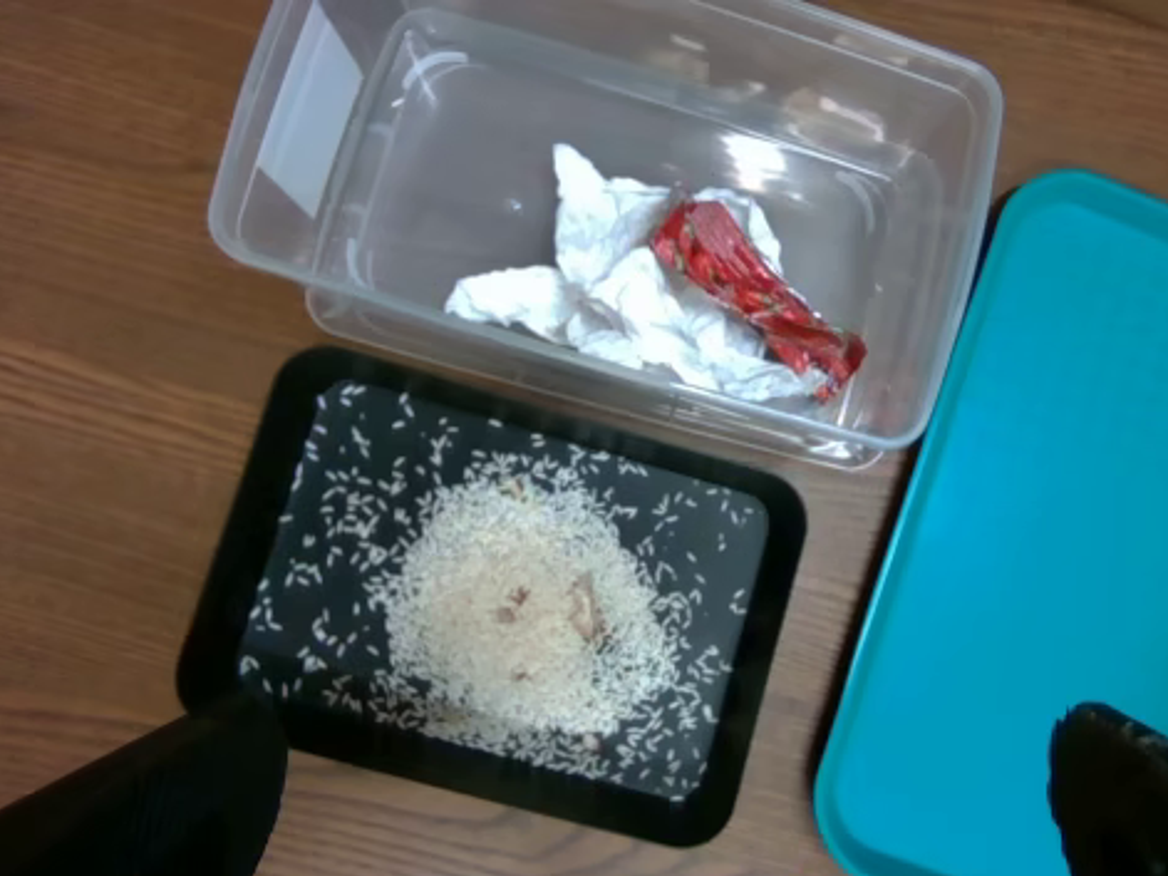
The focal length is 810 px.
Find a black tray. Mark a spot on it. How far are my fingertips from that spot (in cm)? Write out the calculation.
Where the fingertips would meet: at (663, 734), depth ≈ 9.5 cm
Black tray: at (331, 375), depth ≈ 42.3 cm
Ahead = object depth - fingertip depth = 42.3 - 9.5 = 32.8 cm
Right of the fingertips ≈ -17.8 cm
Down from the fingertips ≈ -7.2 cm
Straight-line distance = √(ahead² + right² + down²) = √(32.8² + (-17.8)² + (-7.2)²) = 38.0 cm
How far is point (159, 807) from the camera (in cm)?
7.3
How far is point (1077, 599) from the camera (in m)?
0.453
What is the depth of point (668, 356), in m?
0.382
